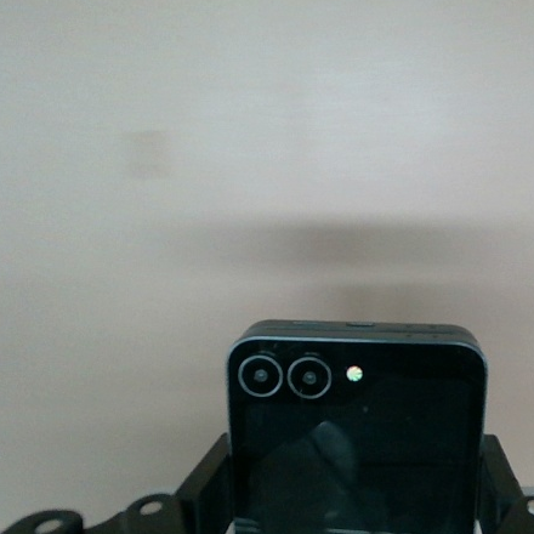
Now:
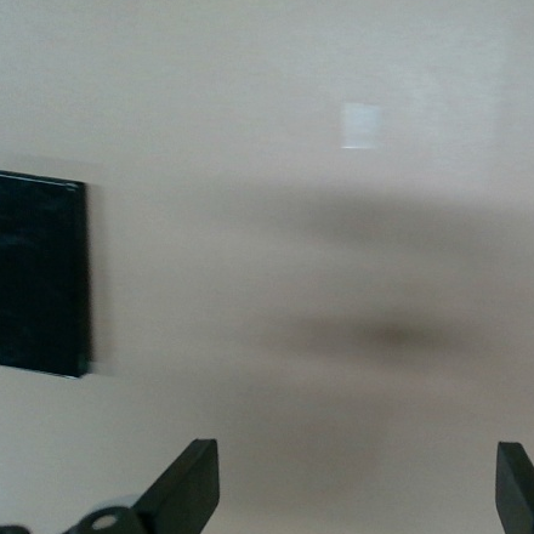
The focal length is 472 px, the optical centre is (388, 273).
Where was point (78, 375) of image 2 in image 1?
out of view
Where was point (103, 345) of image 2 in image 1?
out of view
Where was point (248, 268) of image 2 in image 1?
[56, 329]
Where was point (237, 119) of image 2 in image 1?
[9, 165]
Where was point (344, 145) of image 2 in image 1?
[137, 179]
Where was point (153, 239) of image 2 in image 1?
out of view
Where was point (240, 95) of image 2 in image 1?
[7, 137]
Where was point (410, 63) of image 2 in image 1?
[193, 83]
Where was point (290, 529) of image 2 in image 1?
out of view
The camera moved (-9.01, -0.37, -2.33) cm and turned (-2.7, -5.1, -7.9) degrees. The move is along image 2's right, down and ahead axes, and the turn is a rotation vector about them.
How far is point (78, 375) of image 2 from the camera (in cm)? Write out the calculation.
Same point in image 1: out of view, so can't triangulate
Estimated depth ≈ 38.1 cm
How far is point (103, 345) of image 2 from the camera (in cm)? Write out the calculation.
Same point in image 1: out of view, so can't triangulate
Estimated depth ≈ 38.0 cm
